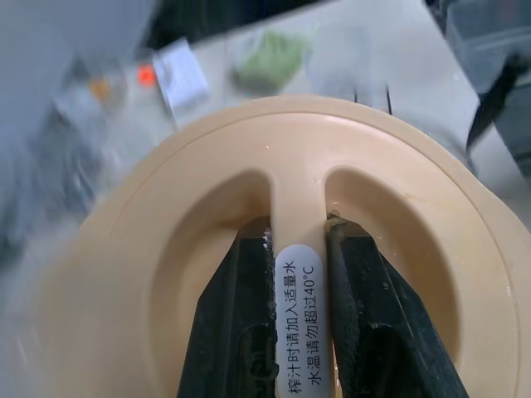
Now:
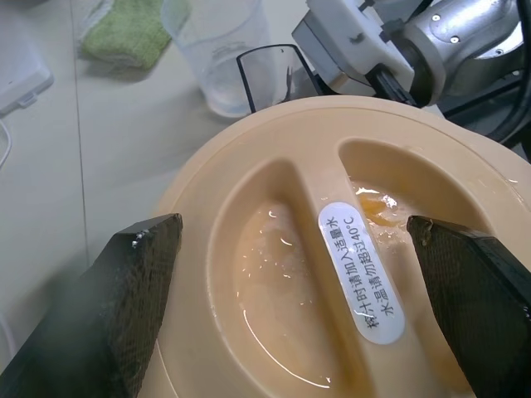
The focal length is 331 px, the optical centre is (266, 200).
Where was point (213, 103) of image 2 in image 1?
hidden
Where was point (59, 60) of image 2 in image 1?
[215, 80]
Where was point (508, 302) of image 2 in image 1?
on the gripper
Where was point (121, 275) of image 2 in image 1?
on the gripper
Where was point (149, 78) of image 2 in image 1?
[277, 96]
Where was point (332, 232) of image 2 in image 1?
moved
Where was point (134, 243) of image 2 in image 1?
on the gripper
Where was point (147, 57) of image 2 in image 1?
[278, 82]
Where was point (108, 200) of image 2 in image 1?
hidden
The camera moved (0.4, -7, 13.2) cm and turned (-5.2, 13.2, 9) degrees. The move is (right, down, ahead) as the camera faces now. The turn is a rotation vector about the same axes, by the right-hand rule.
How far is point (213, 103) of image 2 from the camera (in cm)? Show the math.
Match in image 1: hidden, so can't triangulate
Depth: about 37.2 cm
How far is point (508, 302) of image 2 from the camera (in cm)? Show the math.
Match in image 1: it moves with the camera, so can't triangulate
Depth: about 6.0 cm
